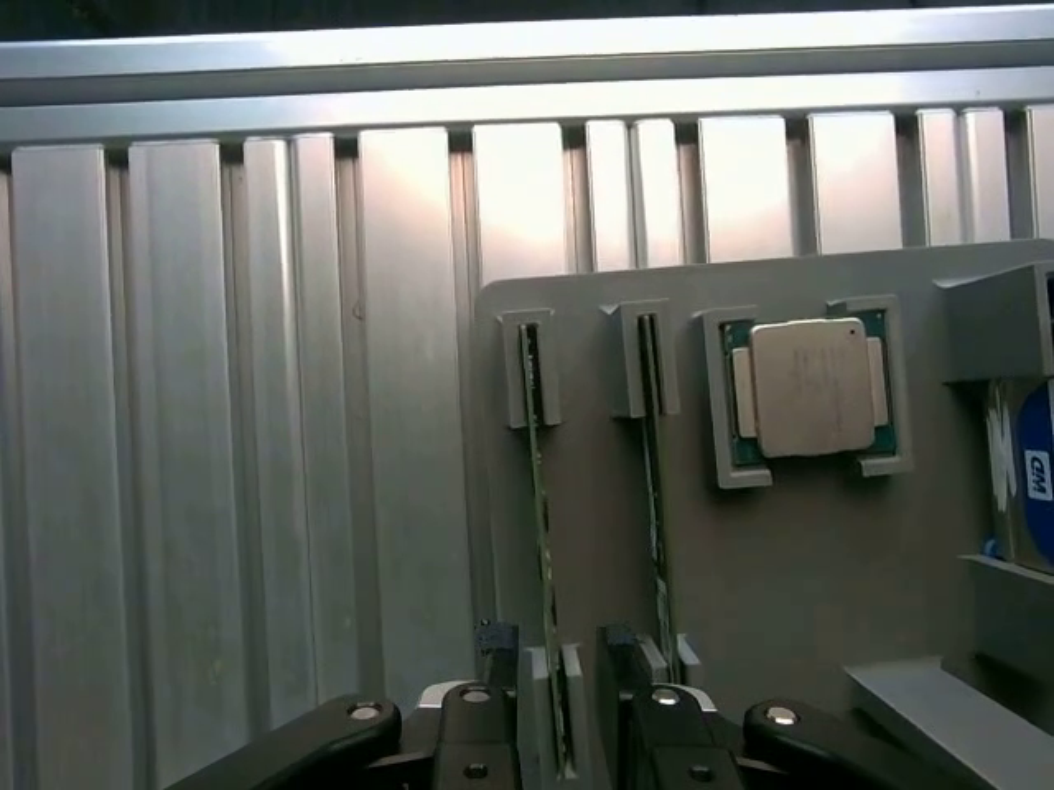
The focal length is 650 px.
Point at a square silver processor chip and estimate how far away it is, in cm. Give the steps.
Location: (811, 366)
Edge pixels: (807, 322), (818, 454)
Size in the image = √((818 - 807)² + (454 - 322)²) = 132 px
True size ≈ 4.3 cm
Depth = focal length × true size / size in the image = 650 × 4.3 / 132 = 21.2 cm
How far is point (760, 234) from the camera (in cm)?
22.8
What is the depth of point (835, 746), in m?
0.09
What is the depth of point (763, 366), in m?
0.21
